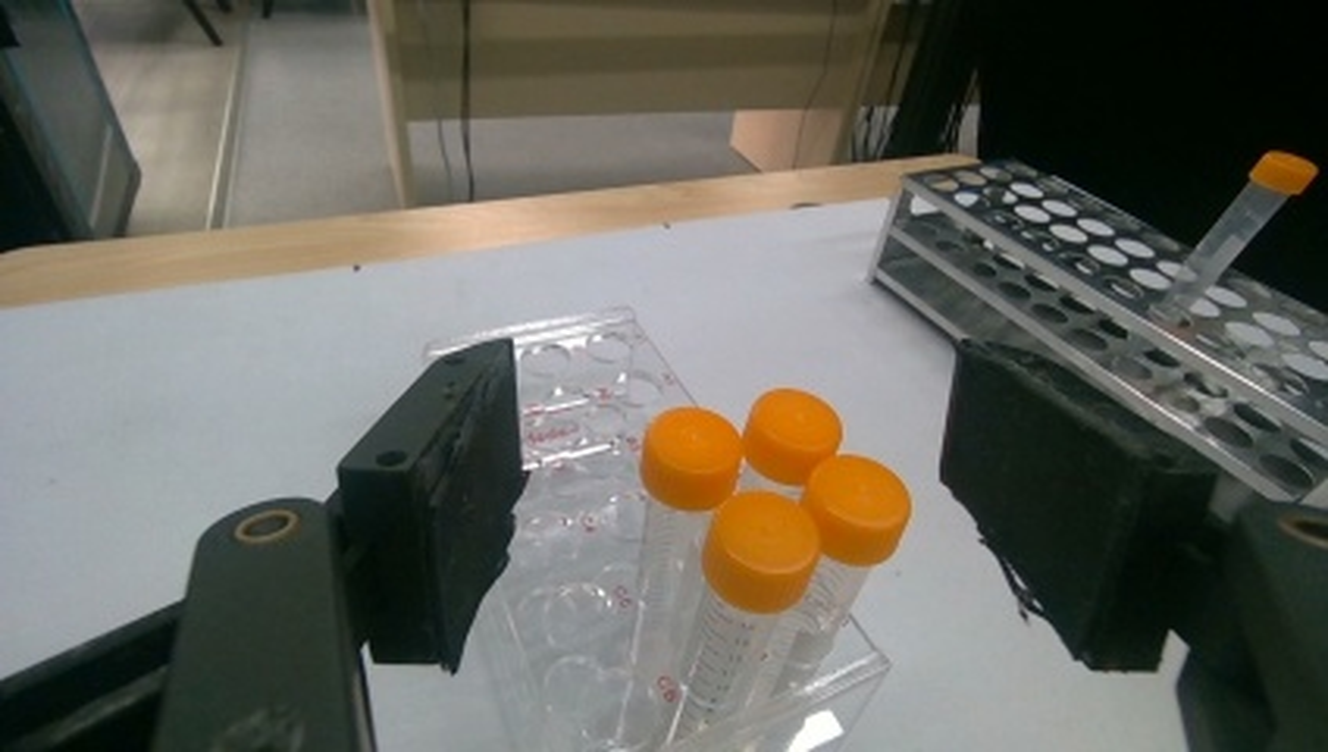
Quick check: width of the orange cap near (762,540)?

approx. 1.9 centimetres

What distance is the orange cap near (762,540) from the camera at?

approx. 12.2 centimetres

Depth to the metal rack near (1038,233), please.

approx. 34.9 centimetres

Kindly provide the distance between the orange cap near (762,540) and the metal rack near (1038,233).

approx. 30.5 centimetres

